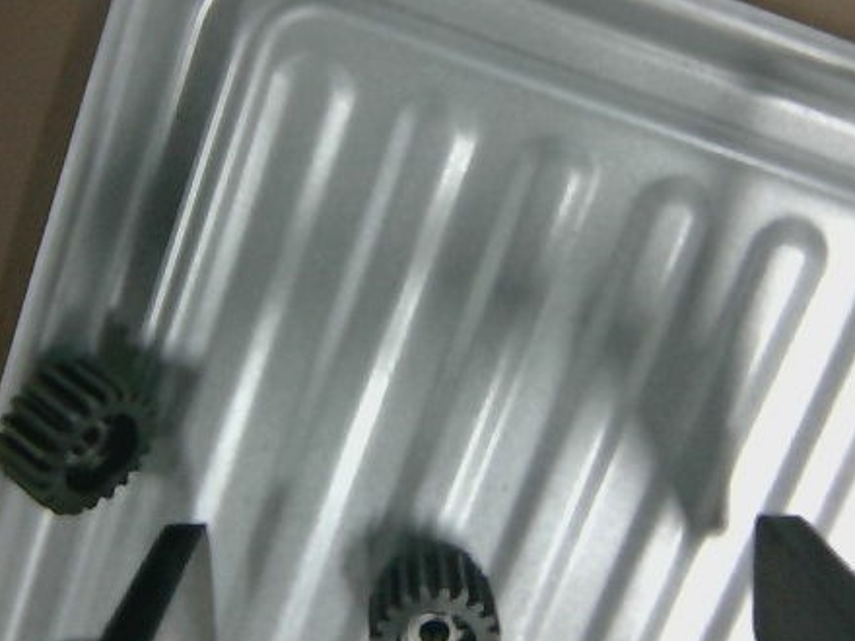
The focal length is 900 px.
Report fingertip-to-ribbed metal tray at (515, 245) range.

Roughly 5.5 centimetres

